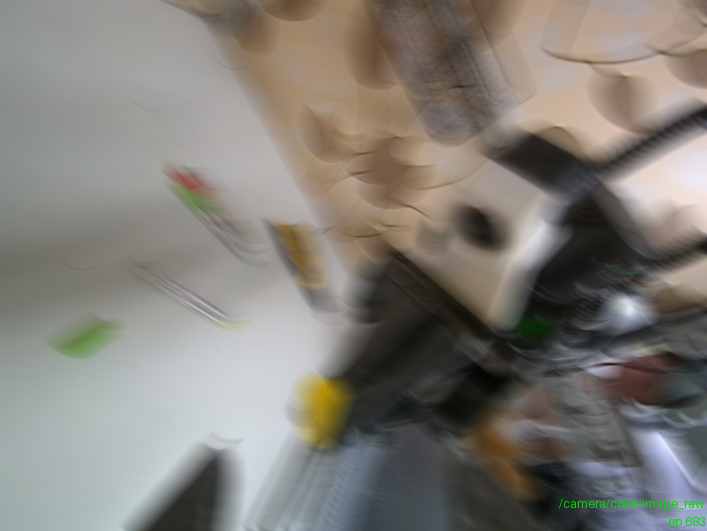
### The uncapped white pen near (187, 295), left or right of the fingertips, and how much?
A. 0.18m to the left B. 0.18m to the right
A. 0.18m to the left

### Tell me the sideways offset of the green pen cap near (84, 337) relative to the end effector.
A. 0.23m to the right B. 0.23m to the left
B. 0.23m to the left

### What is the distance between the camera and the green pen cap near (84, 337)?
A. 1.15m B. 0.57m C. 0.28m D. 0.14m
C. 0.28m

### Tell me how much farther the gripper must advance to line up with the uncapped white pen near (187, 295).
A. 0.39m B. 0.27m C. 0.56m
B. 0.27m

